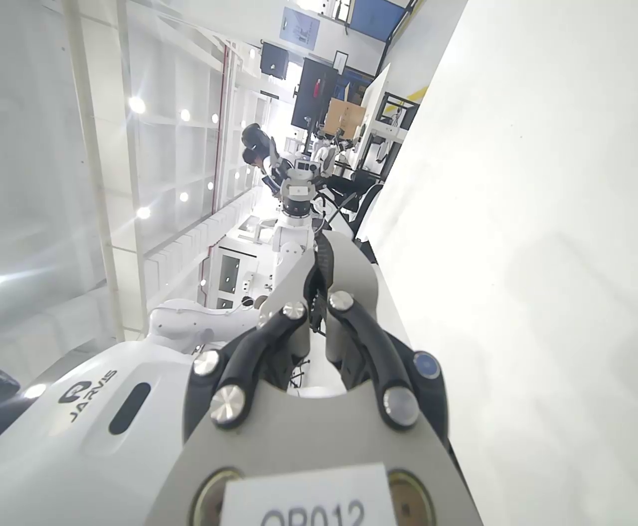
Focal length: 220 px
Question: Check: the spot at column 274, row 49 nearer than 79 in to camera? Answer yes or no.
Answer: no

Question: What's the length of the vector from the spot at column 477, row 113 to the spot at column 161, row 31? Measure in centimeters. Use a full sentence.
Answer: The Euclidean distance from the spot at column 477, row 113 to the spot at column 161, row 31 measures 481.2 cm.

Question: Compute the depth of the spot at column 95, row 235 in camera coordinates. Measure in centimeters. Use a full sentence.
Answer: In camera coordinates, the spot at column 95, row 235 has a depth of 335.2 cm.

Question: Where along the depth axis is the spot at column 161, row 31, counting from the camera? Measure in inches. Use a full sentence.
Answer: Along the camera's viewing axis, the spot at column 161, row 31 is 123.3 in out.

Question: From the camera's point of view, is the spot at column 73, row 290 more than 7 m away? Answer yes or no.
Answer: no

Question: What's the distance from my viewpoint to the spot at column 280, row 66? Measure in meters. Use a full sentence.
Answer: The range from the camera to the spot at column 280, row 66 is 3.621 m.

